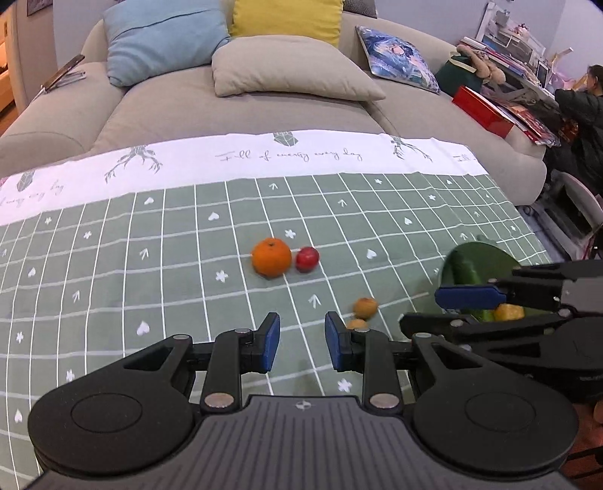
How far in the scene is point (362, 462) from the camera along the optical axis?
0.04m

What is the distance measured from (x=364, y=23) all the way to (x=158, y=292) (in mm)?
1332

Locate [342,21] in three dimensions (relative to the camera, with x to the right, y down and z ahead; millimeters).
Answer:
(168, -992, 903)

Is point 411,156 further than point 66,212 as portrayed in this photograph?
Yes

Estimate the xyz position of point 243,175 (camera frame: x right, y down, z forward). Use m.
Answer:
(-0.094, -0.122, 0.430)

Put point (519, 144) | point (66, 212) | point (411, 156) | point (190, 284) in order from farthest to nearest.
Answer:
point (519, 144) → point (411, 156) → point (66, 212) → point (190, 284)

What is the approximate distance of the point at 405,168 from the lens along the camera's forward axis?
0.53 m

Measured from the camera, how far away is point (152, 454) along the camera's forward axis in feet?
0.12

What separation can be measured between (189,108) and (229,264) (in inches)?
17.69

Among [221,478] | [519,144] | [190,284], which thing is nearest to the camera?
[221,478]

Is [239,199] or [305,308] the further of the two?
[239,199]

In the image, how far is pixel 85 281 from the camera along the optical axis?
26.8cm

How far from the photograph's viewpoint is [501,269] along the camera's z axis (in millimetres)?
306

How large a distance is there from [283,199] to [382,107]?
0.54 m

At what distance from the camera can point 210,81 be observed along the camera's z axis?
2.144 ft

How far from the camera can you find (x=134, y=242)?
316mm

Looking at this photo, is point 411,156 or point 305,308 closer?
point 305,308

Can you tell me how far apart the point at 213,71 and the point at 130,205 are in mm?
480

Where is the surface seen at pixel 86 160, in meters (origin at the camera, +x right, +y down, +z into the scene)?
(-0.423, -0.177, 0.406)

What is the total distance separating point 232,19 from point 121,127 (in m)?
0.65

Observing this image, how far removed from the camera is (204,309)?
0.28 metres

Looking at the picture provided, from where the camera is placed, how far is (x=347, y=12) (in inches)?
35.66

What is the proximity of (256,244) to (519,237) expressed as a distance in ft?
1.73
